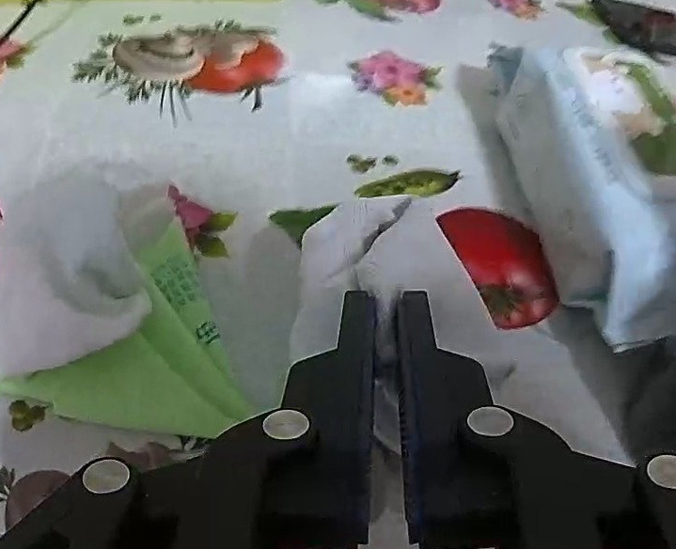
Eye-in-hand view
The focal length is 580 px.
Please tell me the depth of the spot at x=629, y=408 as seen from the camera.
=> Estimated at 21.2cm.
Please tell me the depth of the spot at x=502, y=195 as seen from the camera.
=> Estimated at 27.8cm.
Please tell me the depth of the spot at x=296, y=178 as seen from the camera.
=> Estimated at 26.3cm.
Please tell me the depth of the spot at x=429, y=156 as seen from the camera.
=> Estimated at 28.7cm.
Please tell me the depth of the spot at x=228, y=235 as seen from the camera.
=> Estimated at 23.8cm.
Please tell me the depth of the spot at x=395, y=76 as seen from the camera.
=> Estimated at 32.5cm.
